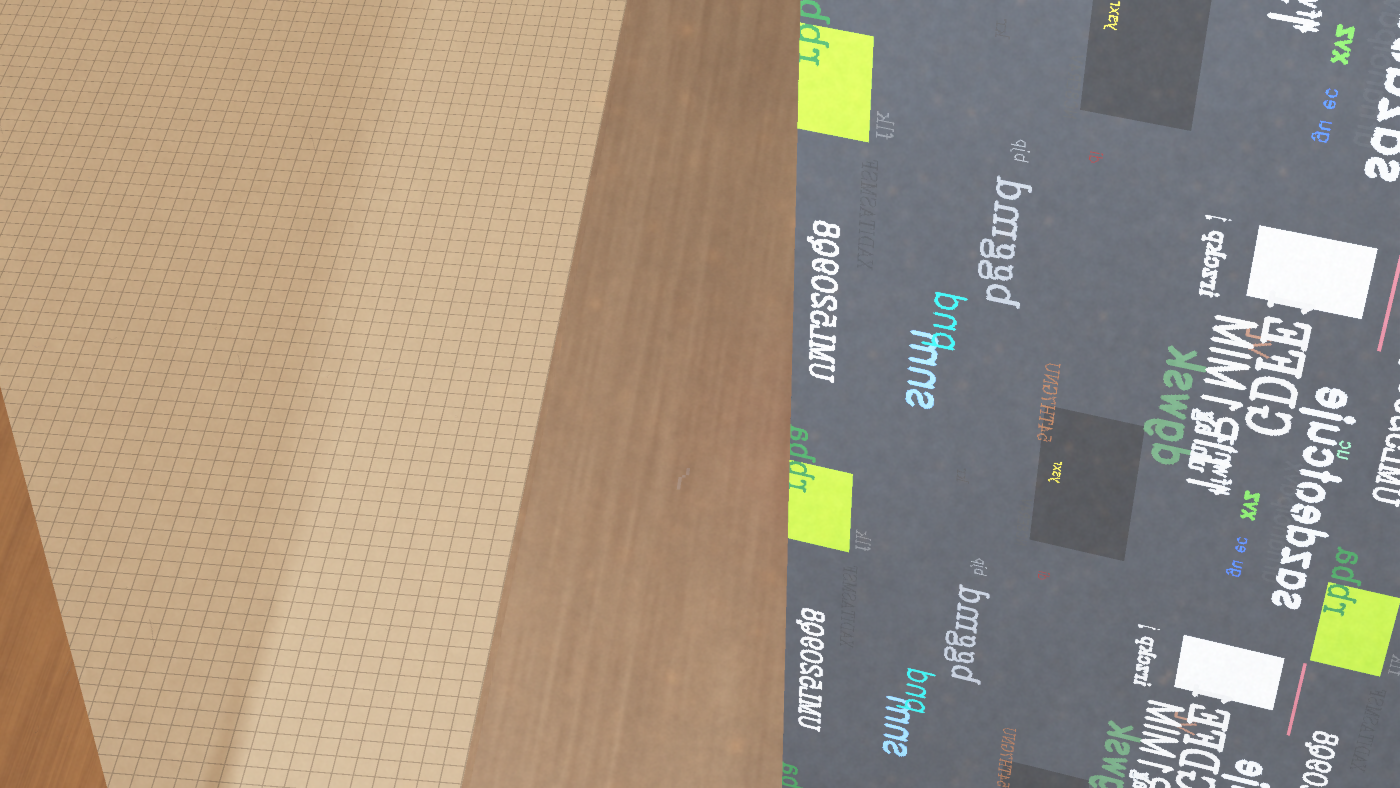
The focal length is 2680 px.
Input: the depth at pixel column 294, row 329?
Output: 1.660m
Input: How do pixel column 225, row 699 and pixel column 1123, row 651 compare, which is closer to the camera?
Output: pixel column 1123, row 651
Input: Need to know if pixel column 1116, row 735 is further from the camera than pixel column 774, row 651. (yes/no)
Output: no
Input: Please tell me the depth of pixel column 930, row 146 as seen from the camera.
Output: 0.359m
